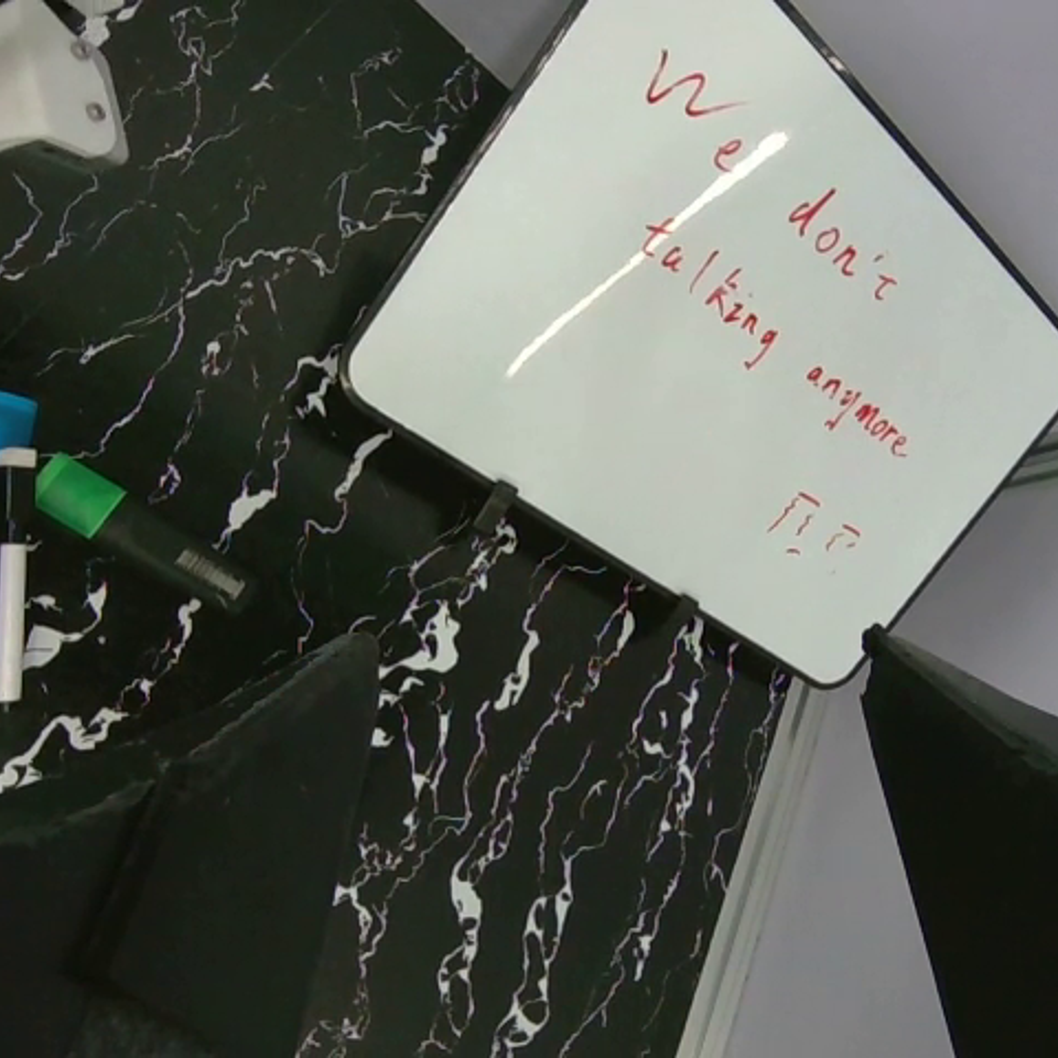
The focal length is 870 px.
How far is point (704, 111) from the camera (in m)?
0.449
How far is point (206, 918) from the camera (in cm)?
9.0
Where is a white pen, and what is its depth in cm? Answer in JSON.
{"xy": [14, 461], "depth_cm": 36.3}
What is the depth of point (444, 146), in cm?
54.9
